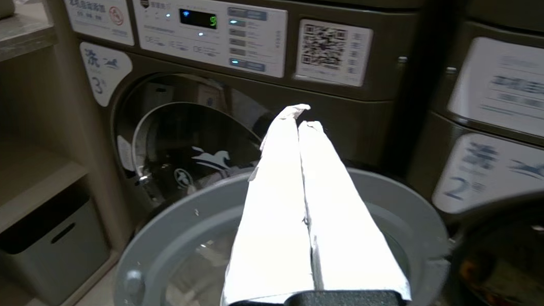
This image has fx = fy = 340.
camera proximity point column 498, row 290 vs point column 296, row 70: Point column 296, row 70.
point column 76, row 244 behind point column 158, row 179 (depth): 0.201 m.
farther one between point column 76, row 167 and point column 443, row 245: Point column 76, row 167.
est. distance point column 443, row 245 to point column 76, row 167: 0.990 m.
depth at point column 429, row 279: 0.596 m.
